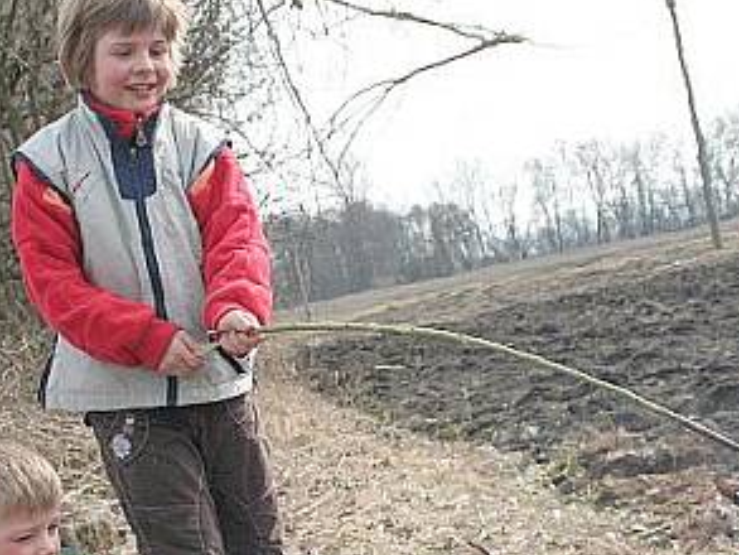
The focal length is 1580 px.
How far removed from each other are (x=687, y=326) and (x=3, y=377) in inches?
274

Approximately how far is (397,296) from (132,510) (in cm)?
4646

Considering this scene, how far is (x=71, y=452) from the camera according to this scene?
29.6 feet

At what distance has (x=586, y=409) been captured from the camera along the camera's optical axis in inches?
399

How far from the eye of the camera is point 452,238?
2994 inches

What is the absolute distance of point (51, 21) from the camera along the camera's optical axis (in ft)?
34.3

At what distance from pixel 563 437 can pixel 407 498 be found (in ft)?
5.61

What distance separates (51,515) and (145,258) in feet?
2.86

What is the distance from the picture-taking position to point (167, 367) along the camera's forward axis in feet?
12.4

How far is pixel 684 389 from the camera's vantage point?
10.1m

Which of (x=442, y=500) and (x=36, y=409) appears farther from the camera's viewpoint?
(x=36, y=409)

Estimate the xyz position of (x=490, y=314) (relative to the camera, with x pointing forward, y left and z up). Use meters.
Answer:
(23.00, -1.76, -0.54)

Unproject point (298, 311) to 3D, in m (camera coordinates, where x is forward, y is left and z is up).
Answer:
(16.98, 0.76, -0.37)

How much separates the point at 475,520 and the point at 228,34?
5.31 m

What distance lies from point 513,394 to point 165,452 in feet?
26.6

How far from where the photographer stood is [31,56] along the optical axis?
10453 millimetres

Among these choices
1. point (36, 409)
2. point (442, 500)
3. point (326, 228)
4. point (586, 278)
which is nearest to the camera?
point (442, 500)

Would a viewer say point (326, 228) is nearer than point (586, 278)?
Yes

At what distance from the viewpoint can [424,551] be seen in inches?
261

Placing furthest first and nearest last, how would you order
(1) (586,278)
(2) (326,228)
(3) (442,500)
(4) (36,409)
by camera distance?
(1) (586,278)
(2) (326,228)
(4) (36,409)
(3) (442,500)

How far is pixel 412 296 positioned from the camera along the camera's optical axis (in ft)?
151

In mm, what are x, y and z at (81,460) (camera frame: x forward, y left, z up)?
(8950, 1635, -1042)

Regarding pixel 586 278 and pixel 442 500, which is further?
pixel 586 278
